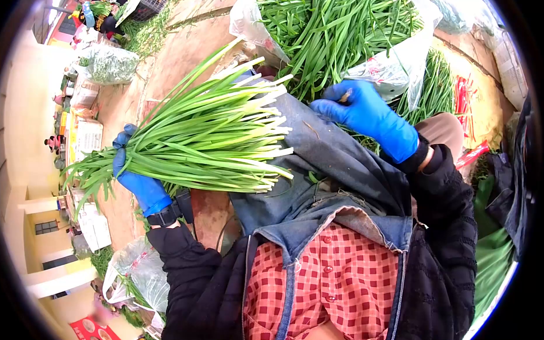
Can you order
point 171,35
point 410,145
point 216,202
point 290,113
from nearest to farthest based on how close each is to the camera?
1. point 410,145
2. point 290,113
3. point 216,202
4. point 171,35

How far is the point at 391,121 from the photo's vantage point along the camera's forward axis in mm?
189

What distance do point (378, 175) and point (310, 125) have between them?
171mm

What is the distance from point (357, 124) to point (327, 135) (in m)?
0.16

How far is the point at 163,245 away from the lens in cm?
25.6

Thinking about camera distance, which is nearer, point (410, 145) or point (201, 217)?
point (410, 145)

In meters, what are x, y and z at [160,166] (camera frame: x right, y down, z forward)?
(-0.160, -0.003, 0.220)

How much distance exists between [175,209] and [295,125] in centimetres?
28.5

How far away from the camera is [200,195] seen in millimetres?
462

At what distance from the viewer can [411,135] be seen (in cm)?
18.0

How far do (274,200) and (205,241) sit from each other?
29.2 centimetres

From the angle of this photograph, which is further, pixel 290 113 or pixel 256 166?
pixel 290 113

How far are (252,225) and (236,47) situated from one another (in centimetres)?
82.5

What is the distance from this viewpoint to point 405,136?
0.18m

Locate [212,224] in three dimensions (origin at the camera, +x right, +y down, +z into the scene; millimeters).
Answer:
(-164, 153, 463)

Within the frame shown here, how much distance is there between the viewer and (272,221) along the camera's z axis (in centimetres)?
32.3

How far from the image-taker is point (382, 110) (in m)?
0.19

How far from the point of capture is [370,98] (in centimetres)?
18.7

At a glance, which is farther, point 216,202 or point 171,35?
point 171,35

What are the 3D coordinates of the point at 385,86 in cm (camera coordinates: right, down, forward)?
(33.0, -23.3, 39.5)

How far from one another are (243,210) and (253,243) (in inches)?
4.40

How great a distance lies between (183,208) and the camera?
12.36 inches

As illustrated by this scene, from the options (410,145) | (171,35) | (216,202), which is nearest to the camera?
(410,145)
